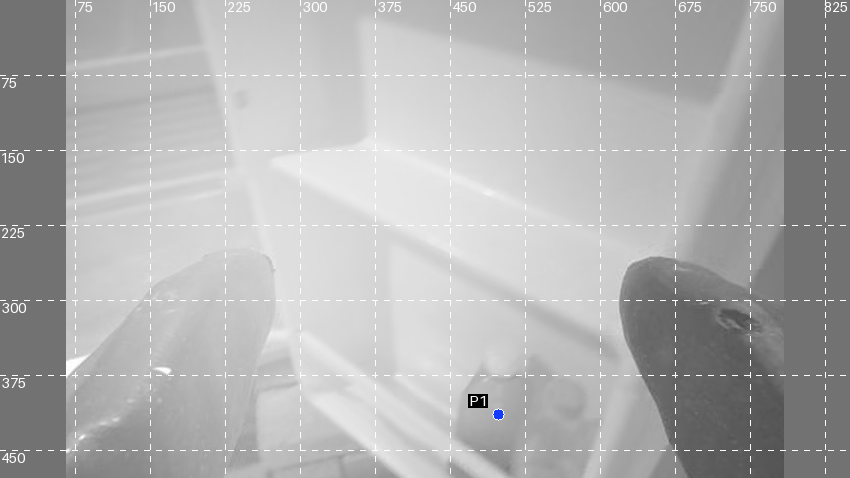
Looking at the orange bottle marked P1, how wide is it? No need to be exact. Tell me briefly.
6 centimeters
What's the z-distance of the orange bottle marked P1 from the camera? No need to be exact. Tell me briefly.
Approximately 46 centimeters.
